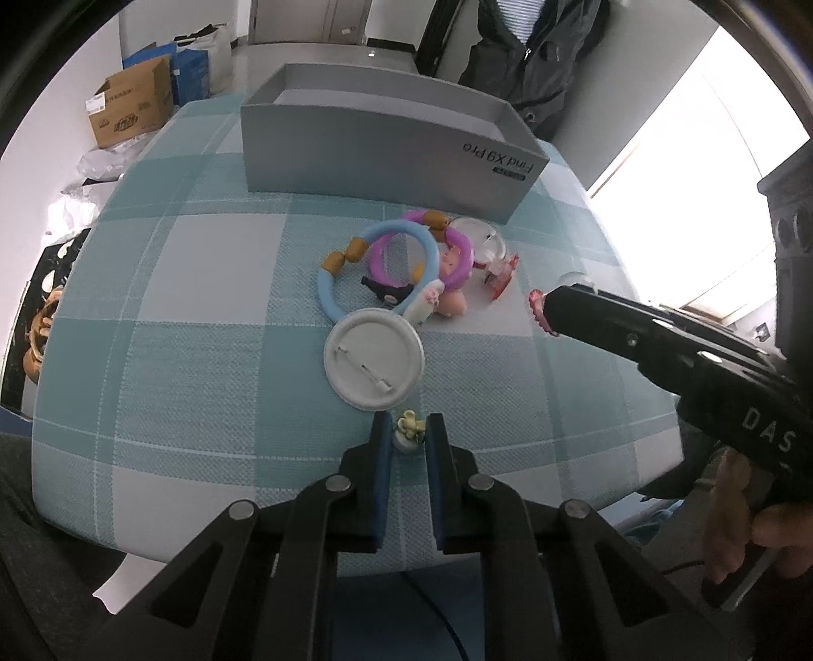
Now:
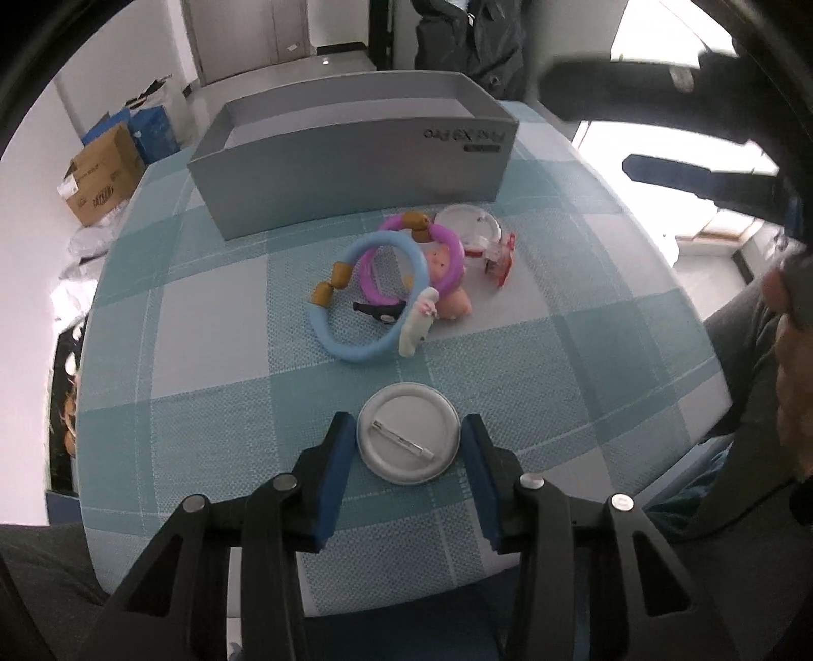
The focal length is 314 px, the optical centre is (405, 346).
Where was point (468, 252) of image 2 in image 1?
[473, 261]
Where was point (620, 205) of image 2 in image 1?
[617, 258]
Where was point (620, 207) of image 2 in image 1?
[617, 261]
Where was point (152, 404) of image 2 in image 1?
[136, 326]
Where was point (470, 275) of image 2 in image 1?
[471, 281]
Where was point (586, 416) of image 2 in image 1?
[549, 432]
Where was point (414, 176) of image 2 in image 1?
[442, 181]
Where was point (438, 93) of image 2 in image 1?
[481, 114]
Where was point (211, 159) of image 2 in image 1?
[263, 109]
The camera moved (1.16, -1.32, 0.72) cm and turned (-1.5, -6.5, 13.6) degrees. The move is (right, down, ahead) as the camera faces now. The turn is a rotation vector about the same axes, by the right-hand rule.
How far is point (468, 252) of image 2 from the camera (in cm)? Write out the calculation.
Match in image 1: (473, 261)
Lens distortion: small
Corrected for the turn = (473, 261) rotated by (1.5, 6.5, -13.6) degrees = (488, 231)
Parallax in y = 231 - 252 = -21 px
Pixels from centre = 231 - 346 = -115 px
Depth = (focal length · move down - pixels from centre · move ahead) / parallax = (314 · (-1.32) - (-115) · 0.72) / (-21) = (-414.48 - (-82.8)) / (-21) = -331.68 / (-21) = 15.8 cm
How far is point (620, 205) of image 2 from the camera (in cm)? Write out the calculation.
Match in image 1: (617, 258)
Lens distortion: too large to triangulate
Depth by eye ≈ 20.3 cm
